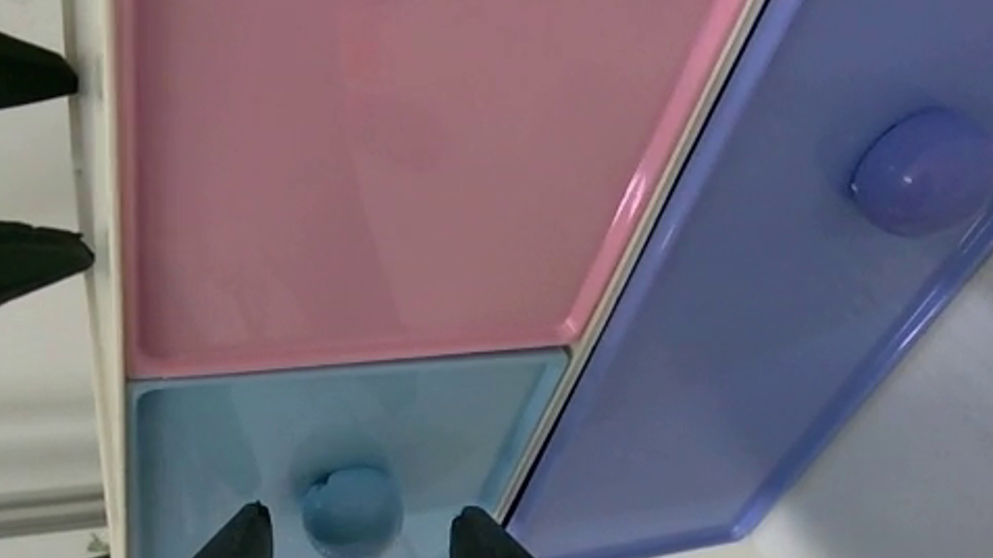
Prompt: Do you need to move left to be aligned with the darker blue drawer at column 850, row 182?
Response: No.

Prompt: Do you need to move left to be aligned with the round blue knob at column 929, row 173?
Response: No.

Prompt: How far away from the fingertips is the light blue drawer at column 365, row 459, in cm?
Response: 1.3 cm in a straight line.

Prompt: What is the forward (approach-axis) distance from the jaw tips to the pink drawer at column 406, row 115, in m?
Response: 0.009 m ahead.

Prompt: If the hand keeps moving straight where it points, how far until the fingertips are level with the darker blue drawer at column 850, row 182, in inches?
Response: 1.1 in or so.

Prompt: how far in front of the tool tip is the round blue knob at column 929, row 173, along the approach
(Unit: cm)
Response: 2.5 cm more.

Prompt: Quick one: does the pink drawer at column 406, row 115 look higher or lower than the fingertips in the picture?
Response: In the picture, the pink drawer at column 406, row 115 appears higher than the fingertips.

